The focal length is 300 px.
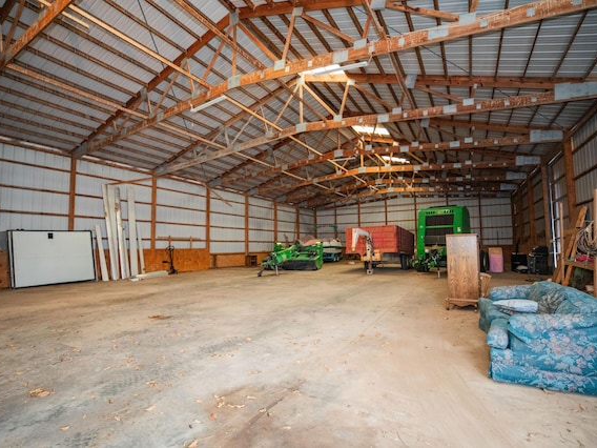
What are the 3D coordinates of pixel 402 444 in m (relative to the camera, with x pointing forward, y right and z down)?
(2.08, 0.70, 1.49)

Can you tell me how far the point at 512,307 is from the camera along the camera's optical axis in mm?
3807

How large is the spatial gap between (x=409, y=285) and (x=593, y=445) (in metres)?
8.09

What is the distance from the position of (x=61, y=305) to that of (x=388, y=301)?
306 inches

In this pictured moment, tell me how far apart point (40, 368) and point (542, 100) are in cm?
1227

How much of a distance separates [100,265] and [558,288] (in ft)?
50.1

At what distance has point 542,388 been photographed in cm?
289

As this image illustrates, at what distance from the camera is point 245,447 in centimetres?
202

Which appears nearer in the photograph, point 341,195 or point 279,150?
point 279,150

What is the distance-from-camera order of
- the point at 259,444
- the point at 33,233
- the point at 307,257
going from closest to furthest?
the point at 259,444 → the point at 33,233 → the point at 307,257

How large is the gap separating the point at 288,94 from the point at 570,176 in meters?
10.6

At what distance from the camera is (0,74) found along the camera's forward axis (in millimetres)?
8768

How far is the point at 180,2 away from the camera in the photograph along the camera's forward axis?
6.86m

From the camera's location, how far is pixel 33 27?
6407 mm

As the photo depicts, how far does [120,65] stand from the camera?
374 inches

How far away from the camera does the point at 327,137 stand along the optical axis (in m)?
17.3

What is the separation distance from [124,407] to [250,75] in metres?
8.04

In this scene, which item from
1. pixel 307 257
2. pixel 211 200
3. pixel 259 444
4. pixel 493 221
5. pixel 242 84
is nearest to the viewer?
pixel 259 444

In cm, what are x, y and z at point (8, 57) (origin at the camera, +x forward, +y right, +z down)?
(708, -689, -396)

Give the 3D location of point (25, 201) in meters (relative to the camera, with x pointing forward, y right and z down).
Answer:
(11.63, -10.65, -0.88)

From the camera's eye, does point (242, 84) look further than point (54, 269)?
No

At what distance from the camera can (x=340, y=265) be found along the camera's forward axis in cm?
2042
